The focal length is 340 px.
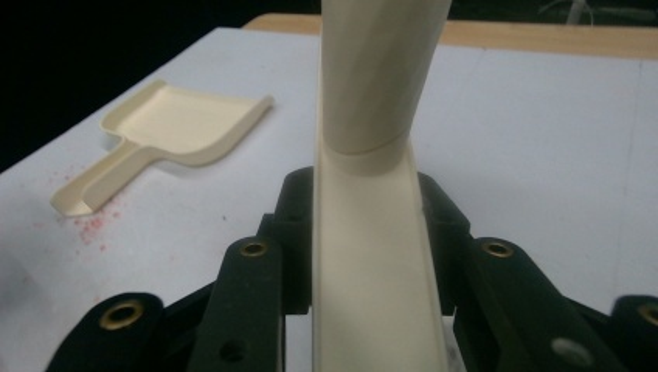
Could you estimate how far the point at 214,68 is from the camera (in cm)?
42.4

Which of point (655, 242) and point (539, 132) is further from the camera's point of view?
point (539, 132)

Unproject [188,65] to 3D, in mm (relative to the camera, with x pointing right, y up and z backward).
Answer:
(-186, 160, -447)

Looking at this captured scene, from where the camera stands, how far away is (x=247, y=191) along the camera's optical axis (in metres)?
0.263

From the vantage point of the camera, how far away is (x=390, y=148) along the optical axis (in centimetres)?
9.1

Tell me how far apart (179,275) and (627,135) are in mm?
313

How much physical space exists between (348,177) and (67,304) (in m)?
0.239

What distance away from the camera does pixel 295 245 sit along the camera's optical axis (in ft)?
0.262

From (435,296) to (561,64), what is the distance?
31.0 cm

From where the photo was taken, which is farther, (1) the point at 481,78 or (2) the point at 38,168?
(2) the point at 38,168

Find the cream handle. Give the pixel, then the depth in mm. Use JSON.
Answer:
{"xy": [365, 256], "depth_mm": 77}

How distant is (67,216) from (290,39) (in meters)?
0.317

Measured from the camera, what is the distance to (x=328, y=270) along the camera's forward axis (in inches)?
2.96

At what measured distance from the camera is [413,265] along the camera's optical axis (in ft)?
0.246

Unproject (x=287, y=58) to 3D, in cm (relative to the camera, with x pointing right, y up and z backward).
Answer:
(-4.8, 15.3, -40.4)

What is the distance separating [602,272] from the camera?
17.0cm

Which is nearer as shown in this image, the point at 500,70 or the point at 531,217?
the point at 531,217

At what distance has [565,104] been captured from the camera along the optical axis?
25.6 centimetres
